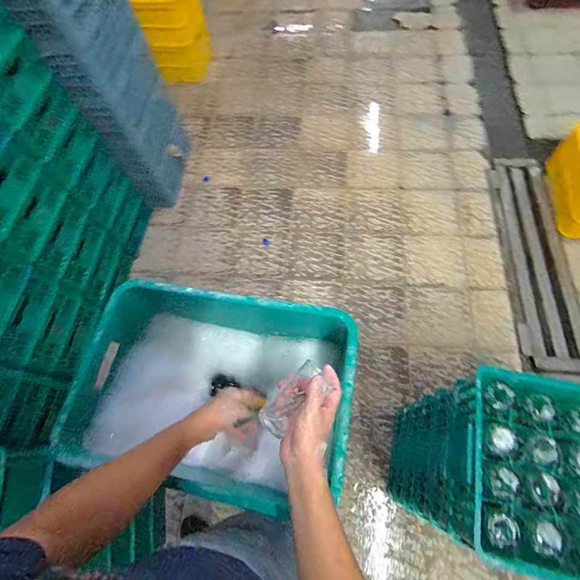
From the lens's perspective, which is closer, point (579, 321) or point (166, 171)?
point (579, 321)

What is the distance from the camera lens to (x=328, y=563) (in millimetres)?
420

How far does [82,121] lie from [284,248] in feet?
3.344

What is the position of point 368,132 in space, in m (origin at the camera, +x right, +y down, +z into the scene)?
(0.497, -0.996, 2.157)

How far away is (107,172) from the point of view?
1514 mm

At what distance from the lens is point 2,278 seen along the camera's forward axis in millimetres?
1110

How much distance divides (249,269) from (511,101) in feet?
6.917

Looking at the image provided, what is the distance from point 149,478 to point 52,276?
1.103 metres

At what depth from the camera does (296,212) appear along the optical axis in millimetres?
1926

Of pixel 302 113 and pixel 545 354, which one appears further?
pixel 302 113

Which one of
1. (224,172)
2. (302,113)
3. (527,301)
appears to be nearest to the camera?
(527,301)

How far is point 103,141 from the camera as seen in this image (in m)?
1.448

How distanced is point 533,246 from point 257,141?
5.546 feet

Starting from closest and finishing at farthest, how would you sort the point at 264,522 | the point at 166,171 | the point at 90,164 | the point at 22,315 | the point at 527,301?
the point at 264,522
the point at 22,315
the point at 90,164
the point at 527,301
the point at 166,171

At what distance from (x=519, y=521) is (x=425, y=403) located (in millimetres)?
427

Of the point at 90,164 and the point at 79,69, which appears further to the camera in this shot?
the point at 90,164

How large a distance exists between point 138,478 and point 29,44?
1.376 meters

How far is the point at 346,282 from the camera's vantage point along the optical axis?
175.0cm

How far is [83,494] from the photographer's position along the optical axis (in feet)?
1.430

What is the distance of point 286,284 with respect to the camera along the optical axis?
5.717ft

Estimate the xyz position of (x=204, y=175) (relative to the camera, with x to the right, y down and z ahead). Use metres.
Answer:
(-0.522, -0.699, 2.071)

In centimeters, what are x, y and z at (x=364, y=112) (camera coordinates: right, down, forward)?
(49.0, -117.0, 224.7)

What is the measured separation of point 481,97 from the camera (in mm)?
2277
